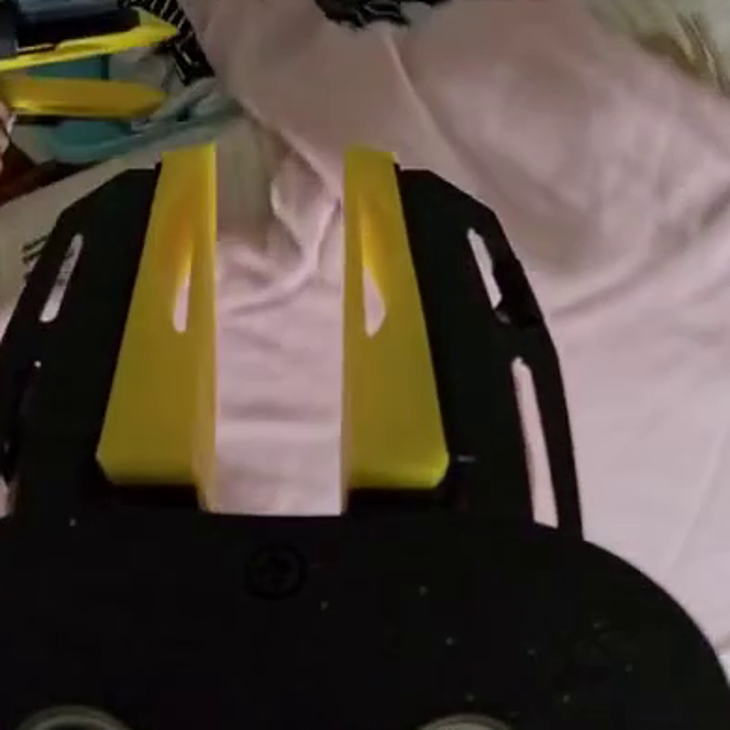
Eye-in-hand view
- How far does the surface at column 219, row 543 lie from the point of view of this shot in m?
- 0.056 m
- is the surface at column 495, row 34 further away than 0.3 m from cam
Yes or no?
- No
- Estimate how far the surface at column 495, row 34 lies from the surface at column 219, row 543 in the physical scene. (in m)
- 0.219 m
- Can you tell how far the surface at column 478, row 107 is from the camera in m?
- 0.191 m
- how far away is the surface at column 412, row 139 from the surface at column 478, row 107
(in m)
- 0.030 m
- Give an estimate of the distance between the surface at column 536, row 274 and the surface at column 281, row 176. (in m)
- 0.105 m
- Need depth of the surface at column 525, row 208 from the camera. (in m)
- 0.196 m
